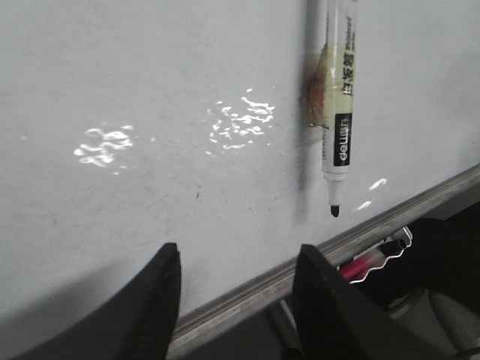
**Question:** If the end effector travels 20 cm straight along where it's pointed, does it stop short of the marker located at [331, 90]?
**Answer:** no

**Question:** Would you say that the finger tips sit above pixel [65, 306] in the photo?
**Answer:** yes

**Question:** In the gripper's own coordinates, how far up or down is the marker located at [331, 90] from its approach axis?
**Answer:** up 3.9 cm

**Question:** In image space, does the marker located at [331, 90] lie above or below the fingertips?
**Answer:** above

